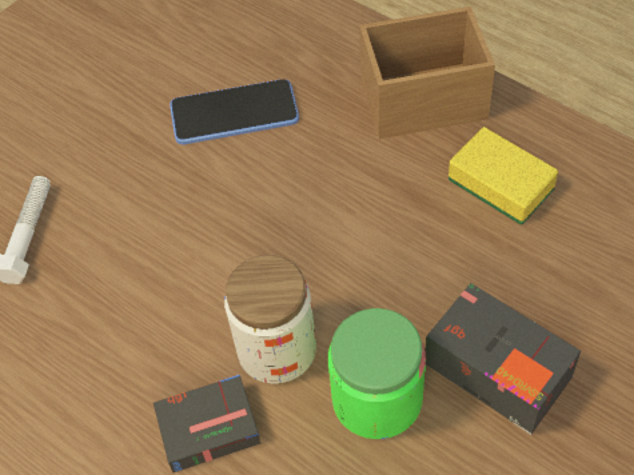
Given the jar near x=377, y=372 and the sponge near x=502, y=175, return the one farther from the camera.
The sponge lies farther out.
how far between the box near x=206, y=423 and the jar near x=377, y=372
Around 0.177m.
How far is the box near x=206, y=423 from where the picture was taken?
About 0.926m from the camera.
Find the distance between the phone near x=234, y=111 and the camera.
I'd estimate 1.166m.
